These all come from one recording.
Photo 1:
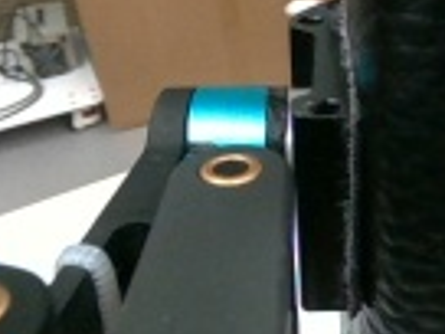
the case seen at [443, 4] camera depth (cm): 8
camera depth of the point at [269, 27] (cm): 195
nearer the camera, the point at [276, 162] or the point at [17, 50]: point at [276, 162]
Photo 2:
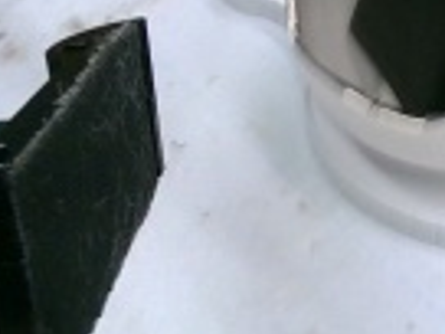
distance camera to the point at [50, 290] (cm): 8
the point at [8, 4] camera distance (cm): 44
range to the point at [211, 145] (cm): 33
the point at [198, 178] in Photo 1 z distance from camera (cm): 8
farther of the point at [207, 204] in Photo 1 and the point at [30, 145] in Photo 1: point at [30, 145] in Photo 1
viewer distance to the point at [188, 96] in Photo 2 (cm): 36
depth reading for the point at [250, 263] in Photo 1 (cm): 6
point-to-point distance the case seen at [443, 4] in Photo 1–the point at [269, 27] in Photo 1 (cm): 191
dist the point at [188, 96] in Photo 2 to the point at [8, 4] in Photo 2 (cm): 15
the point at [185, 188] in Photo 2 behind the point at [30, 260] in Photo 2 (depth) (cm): 24
